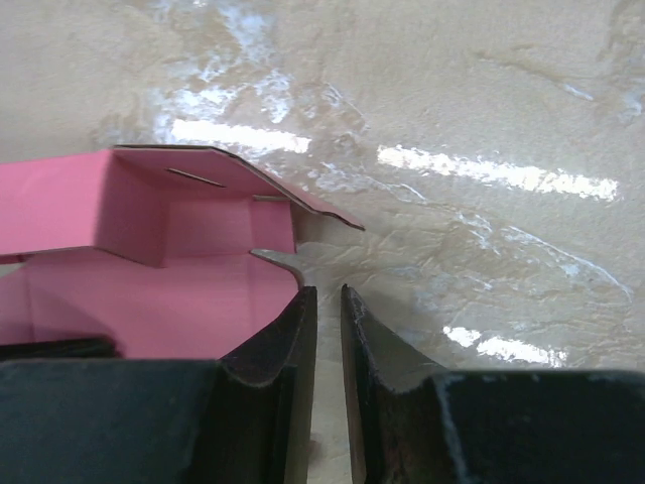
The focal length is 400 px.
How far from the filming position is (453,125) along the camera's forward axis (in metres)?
0.15

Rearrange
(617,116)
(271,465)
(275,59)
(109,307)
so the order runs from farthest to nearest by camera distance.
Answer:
(109,307) > (275,59) > (617,116) > (271,465)

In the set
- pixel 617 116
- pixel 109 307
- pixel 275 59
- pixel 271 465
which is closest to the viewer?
pixel 271 465

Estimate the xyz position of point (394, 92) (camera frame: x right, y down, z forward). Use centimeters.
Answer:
(2.5, -6.1, 15.5)

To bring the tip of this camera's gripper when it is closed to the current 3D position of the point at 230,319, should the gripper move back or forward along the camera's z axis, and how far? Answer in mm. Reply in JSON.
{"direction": "forward", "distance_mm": 25}

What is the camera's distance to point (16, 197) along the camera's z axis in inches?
4.67

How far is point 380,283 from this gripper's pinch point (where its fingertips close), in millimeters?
25

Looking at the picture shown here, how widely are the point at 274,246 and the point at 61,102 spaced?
0.405ft

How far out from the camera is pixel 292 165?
0.17m

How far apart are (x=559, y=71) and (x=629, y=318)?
0.10 meters

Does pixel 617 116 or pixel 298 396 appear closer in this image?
pixel 298 396

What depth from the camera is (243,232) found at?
16.9 cm

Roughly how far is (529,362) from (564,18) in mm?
128

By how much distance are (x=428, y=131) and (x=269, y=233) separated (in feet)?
0.25

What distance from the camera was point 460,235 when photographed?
15.4 centimetres

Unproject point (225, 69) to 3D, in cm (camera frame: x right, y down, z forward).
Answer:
(-4.5, -7.6, 16.7)

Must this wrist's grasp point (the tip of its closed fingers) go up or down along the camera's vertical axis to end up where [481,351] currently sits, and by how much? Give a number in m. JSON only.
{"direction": "down", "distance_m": 0.023}

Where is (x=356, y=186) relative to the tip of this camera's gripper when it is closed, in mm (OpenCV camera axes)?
(12, -43, 11)

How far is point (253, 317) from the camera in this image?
0.565 ft

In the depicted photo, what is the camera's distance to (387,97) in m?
0.16

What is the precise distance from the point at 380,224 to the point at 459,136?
45 millimetres

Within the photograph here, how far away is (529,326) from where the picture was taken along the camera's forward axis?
0.15 m

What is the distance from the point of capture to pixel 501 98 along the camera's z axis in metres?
0.15

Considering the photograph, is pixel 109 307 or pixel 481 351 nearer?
pixel 481 351

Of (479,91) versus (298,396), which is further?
(479,91)

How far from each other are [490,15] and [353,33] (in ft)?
0.17

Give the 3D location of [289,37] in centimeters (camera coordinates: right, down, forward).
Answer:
(-1.7, -8.6, 16.1)
